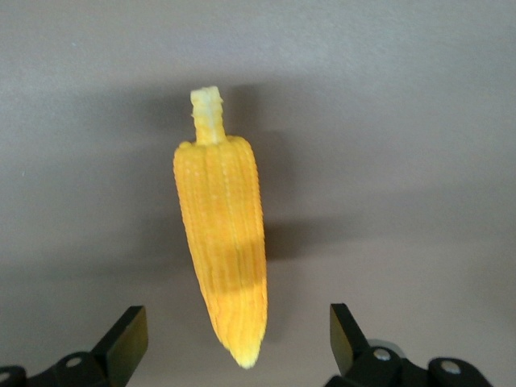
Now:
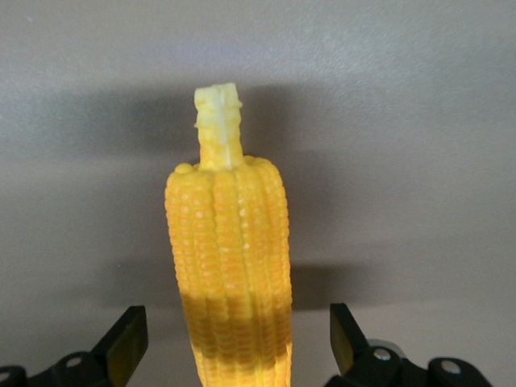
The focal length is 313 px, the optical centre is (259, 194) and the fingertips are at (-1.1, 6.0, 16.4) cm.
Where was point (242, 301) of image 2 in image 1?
[228, 232]
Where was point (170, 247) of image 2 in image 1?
[178, 199]
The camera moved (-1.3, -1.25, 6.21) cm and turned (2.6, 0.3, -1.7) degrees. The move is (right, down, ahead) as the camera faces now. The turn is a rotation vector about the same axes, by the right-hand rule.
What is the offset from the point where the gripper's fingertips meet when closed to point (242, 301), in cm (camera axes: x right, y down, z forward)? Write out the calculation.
Same point in image 1: (228, 232)
Lens distortion: small
Corrected for the turn = (228, 232) rotated by (-2.6, -0.3, 1.7) degrees = (225, 246)
Parallax in y = 246 - 301 = -55 px
Pixels from centre = 246 - 194 = 52 px
Depth = (focal length × move down - pixels from centre × move ahead) / parallax = (313 × (-1.25) - 52 × 6.21) / (-55) = (-391.25 - 322.92) / (-55) = -714.17 / (-55) = 13.0 cm
Right of the camera = (x - centre x) × depth / focal length = (242 - 259) × 13.0 / 313 = -0.7 cm
Down from the camera = (y - centre y) × depth / focal length = (301 - 194) × 13.0 / 313 = 4.4 cm
Offset = (right, down, depth) - fingertips = (-0.7, 4.4, 13.0) - (-1.1, 6.0, 16.4) = (0.4, -1.6, -3.4) cm
If I closed now, would that point be between the fingertips? no
